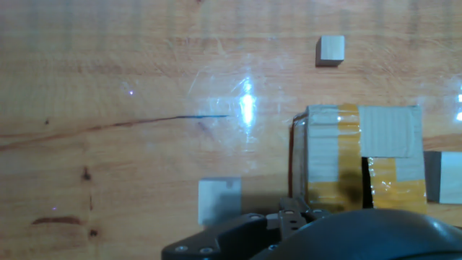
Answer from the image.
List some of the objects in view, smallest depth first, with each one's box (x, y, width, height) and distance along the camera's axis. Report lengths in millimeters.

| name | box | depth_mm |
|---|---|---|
| cardboard box | [292, 105, 134, 107] | 308 |
| small white cube | [316, 35, 29, 31] | 398 |
| white square block | [198, 177, 43, 49] | 420 |

